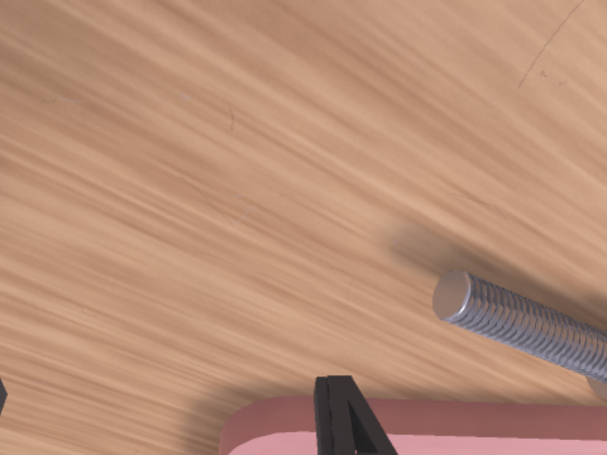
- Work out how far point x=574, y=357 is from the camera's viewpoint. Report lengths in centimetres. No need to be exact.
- Estimated at 19 centimetres.
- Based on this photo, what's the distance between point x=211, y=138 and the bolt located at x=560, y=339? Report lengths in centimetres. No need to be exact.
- roughly 12 centimetres
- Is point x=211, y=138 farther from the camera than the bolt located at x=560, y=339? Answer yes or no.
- No.
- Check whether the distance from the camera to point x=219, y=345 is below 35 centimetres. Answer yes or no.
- Yes.
